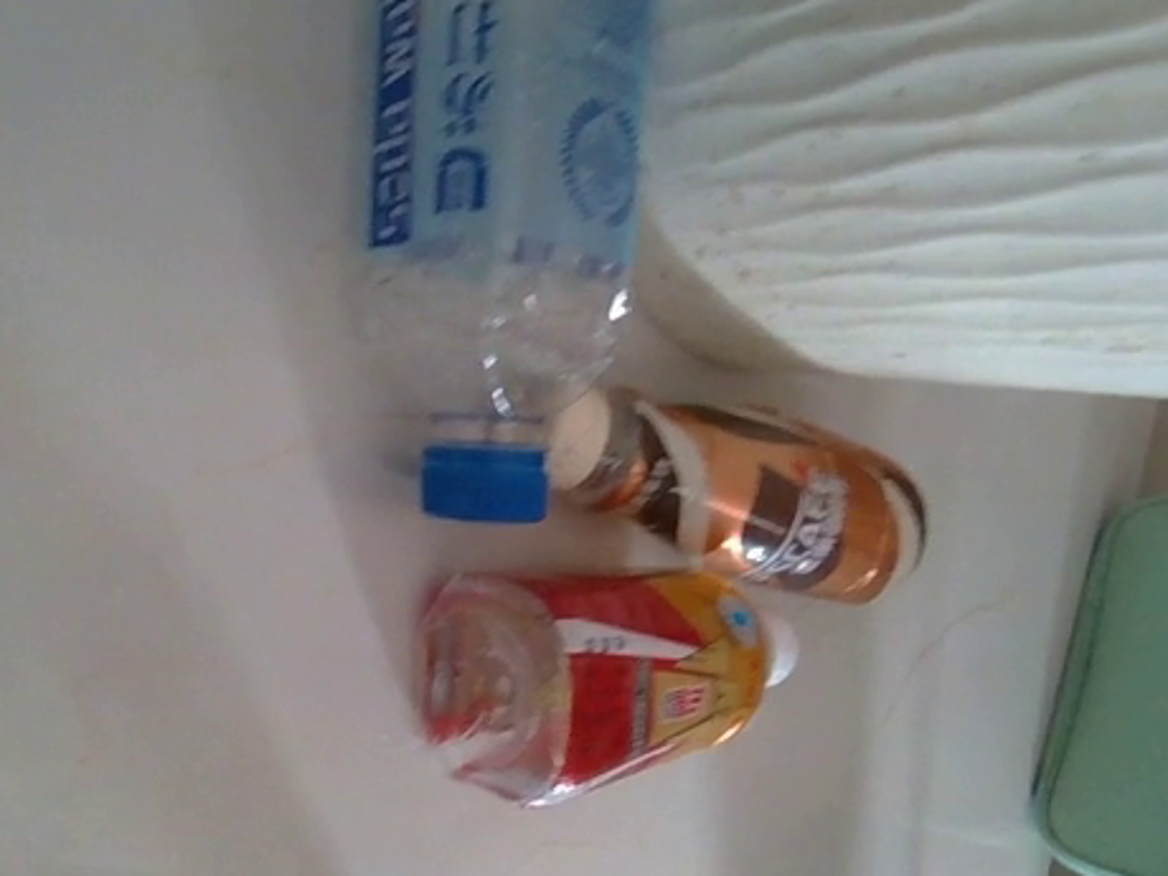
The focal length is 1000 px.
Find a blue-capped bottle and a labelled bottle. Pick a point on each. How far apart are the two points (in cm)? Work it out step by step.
Blue-capped bottle: pixel (509, 62), depth ≈ 21.3 cm
Labelled bottle: pixel (780, 501), depth ≈ 30.7 cm
Gap across the image ≈ 12.0 cm
Depth gap = 30.7 − 21.3 = 9.4 cm
Distance = √(gap across the image² + depth gap²) = √(12.0² + 9.4²) = 15.2 cm
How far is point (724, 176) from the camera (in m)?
0.260
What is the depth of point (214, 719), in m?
0.242
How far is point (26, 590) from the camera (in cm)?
20.9
